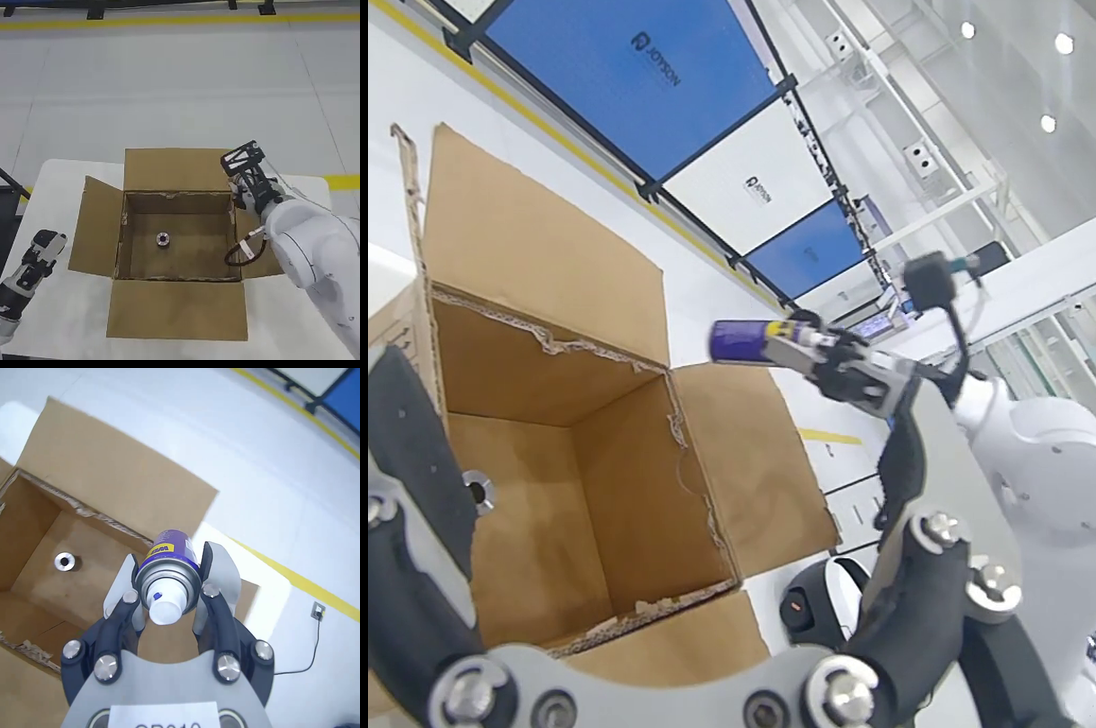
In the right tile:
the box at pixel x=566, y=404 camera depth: 0.52 m.
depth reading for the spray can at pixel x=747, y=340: 0.47 m.
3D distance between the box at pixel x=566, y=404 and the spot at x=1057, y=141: 6.93 m.
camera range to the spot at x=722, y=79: 2.63 m.
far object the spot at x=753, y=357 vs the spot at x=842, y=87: The spot at x=842, y=87.
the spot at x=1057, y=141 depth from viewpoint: 5.85 m.
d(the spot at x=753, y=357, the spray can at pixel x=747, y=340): 0.02 m.
